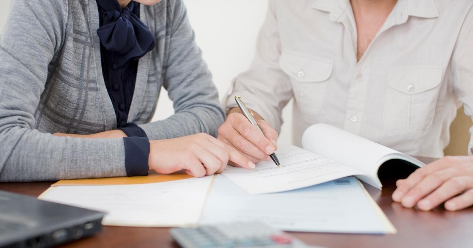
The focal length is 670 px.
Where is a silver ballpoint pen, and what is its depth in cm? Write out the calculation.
Position in the image: (254, 123)
Opposite edges: (236, 96), (280, 167)
Size in pixels = √((280 - 236)² + (167 - 96)²) = 84 px
Actual size ≈ 14.3 cm
Distance = focal length · actual size / size in pixels = 670 · 14.3 / 84 = 114.1 cm
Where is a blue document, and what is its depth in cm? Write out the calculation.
Position in the image: (300, 207)
Opposite edges: (206, 203), (385, 216)
Size in pixels = √((385 - 206)² + (216 - 203)²) = 179 px
Actual size ≈ 22.7 cm
Distance = focal length · actual size / size in pixels = 670 · 22.7 / 179 = 85.0 cm
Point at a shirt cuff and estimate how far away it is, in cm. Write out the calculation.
Position in the image: (136, 155)
Opposite edges: (136, 137), (136, 175)
Size in pixels = 175 - 137 = 38 px
Actual size ≈ 5.5 cm
Distance = focal length · actual size / size in pixels = 670 · 5.5 / 38 = 97.0 cm
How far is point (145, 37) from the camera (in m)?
1.197
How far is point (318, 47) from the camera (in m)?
1.472
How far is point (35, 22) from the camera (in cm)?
101.5
